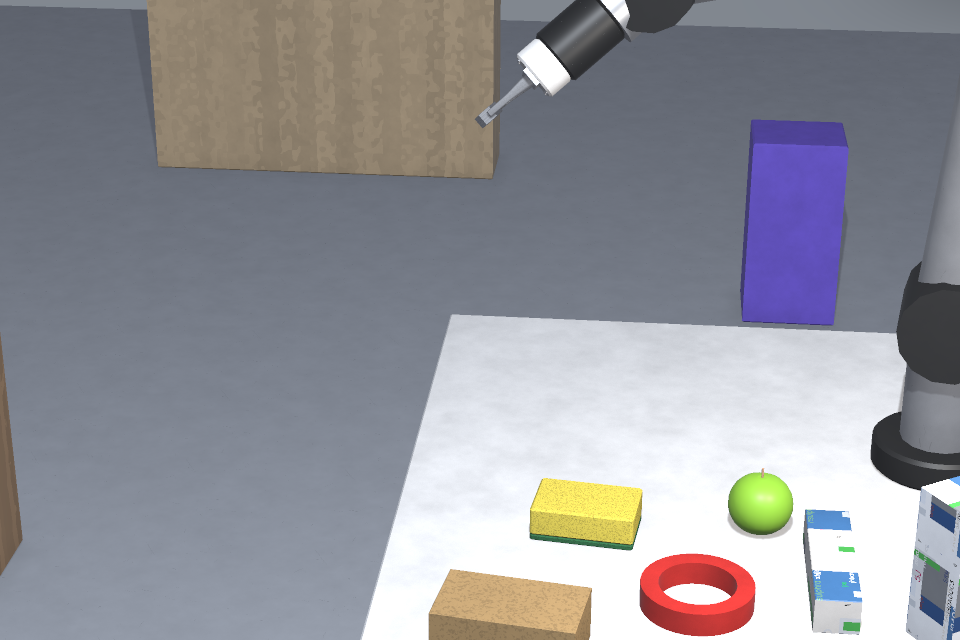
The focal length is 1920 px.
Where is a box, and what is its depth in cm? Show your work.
Position in the image: (832, 572)
Endpoints: (806, 574), (857, 569)
Span in pixels = sqrt((857 - 806)^2 + (574 - 569)^2) = 51 px
Actual span: about 5.0 cm
Distance = focal length * actual span / span in pixels = 1920 * 5.0 / 51 = 188.2 cm
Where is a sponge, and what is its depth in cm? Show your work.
Position in the image: (586, 514)
Endpoints: (531, 508), (640, 520)
Span in pixels = sqrt((640 - 531)^2 + (520 - 508)^2) = 110 px
Actual span: about 11.2 cm
Distance = focal length * actual span / span in pixels = 1920 * 11.2 / 110 = 195.5 cm
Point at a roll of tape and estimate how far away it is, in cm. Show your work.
Position in the image: (696, 614)
Endpoints: (640, 591), (754, 598)
Span in pixels = sqrt((754 - 640)^2 + (598 - 591)^2) = 114 px
Actual span: about 10.8 cm
Distance = focal length * actual span / span in pixels = 1920 * 10.8 / 114 = 181.9 cm
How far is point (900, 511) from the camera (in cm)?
202.7
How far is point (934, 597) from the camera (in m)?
1.767
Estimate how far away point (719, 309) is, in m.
4.260
